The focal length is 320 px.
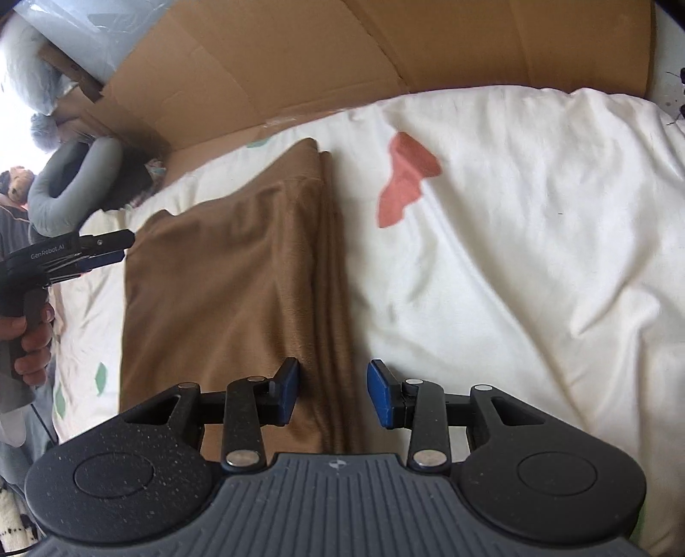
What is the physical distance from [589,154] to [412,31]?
0.554ft

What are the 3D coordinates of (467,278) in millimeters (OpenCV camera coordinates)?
(67, -5, 156)

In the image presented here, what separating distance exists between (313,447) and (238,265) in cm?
12.2

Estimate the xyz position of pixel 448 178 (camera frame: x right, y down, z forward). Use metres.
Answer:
(0.070, -0.069, 0.184)

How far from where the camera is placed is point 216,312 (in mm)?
201

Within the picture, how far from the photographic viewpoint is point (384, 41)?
21.3cm

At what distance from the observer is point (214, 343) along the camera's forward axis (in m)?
0.194

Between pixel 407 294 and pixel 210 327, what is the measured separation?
0.129m

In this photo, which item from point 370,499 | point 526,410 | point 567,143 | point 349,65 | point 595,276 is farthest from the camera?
point 349,65

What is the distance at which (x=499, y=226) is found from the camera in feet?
0.527

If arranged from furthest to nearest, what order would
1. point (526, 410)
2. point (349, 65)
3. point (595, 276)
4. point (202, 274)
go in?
1. point (349, 65)
2. point (202, 274)
3. point (595, 276)
4. point (526, 410)

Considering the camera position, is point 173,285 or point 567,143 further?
point 173,285

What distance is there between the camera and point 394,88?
0.261m

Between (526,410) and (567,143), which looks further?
(567,143)

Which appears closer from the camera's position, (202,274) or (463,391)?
(463,391)

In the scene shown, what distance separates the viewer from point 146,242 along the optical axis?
271 mm

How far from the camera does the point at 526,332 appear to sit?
123 mm

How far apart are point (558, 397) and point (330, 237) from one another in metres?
0.159

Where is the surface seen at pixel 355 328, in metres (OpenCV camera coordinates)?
(0.010, 0.024, 0.185)

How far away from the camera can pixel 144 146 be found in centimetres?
55.6

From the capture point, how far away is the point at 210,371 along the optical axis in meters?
0.185

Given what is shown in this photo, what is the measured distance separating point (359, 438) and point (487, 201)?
0.151 metres

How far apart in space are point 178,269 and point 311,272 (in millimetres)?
131
